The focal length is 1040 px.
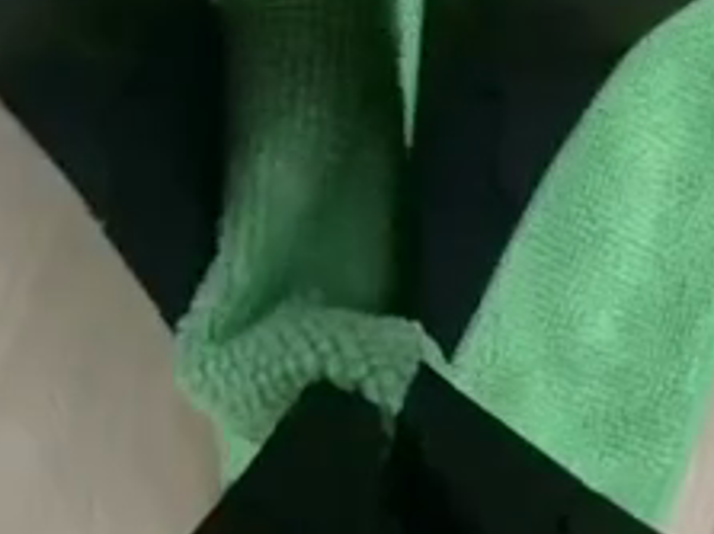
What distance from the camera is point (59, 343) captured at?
0.18 m

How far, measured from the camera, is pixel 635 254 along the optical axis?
0.21m

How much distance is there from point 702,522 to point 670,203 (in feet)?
0.26

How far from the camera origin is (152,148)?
104 mm

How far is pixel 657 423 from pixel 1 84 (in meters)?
0.16

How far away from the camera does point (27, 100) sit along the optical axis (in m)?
0.10

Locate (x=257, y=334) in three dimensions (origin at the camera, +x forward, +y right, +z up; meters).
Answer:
(0.110, -0.011, -0.007)

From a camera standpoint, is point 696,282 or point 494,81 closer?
point 494,81

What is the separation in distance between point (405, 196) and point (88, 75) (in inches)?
1.65

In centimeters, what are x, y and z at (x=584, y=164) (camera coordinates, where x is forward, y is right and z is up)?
(20.8, 4.4, 2.0)

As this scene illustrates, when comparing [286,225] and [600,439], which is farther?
[600,439]

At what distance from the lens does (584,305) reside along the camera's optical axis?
209mm

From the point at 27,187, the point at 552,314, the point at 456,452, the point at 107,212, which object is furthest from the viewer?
the point at 552,314

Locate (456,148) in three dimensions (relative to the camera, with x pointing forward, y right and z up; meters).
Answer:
(0.102, 0.009, 0.012)

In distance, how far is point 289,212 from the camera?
0.373ft

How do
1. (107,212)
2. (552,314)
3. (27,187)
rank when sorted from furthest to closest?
(552,314) > (27,187) > (107,212)

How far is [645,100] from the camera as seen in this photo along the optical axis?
20.8cm

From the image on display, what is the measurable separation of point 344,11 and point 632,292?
11.6 cm

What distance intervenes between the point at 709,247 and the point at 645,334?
2.2 centimetres

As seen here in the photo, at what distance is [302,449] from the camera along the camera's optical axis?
8.3 cm

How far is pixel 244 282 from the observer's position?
11.2 centimetres

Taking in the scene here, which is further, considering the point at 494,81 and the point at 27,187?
the point at 27,187
